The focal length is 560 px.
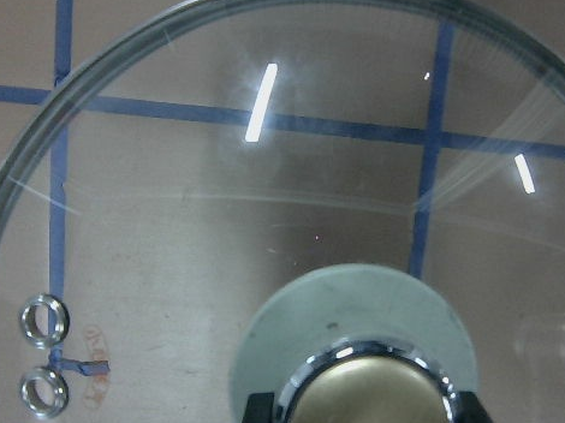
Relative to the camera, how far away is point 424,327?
156mm

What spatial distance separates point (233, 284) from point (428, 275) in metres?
0.132

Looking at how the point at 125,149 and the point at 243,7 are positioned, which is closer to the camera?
the point at 243,7

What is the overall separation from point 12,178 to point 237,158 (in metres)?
0.187

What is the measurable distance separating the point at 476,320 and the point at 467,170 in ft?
0.353

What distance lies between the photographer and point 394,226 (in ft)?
1.176

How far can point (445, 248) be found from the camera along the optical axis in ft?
1.193

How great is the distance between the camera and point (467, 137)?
1.120 feet

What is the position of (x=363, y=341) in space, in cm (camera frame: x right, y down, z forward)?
(2.0, 3.3, 13.7)

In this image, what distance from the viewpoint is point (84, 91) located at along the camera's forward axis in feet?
0.607

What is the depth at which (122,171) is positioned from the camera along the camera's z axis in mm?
368

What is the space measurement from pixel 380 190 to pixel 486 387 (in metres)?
0.164

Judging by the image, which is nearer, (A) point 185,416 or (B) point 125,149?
(B) point 125,149

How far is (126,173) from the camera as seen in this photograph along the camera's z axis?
369mm

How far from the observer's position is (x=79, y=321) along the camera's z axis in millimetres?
385

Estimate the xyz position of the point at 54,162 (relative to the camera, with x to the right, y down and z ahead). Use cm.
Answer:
(-14.6, -3.1, 36.9)

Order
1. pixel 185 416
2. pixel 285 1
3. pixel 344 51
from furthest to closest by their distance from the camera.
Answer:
pixel 185 416
pixel 344 51
pixel 285 1

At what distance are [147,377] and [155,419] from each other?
1.26 inches

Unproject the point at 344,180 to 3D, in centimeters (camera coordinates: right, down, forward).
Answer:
(4.0, -2.0, 35.3)

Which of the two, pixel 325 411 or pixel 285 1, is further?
pixel 285 1

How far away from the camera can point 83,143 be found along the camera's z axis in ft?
1.202

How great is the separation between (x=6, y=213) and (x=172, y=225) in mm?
188

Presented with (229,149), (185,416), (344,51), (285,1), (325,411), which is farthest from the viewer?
(185,416)
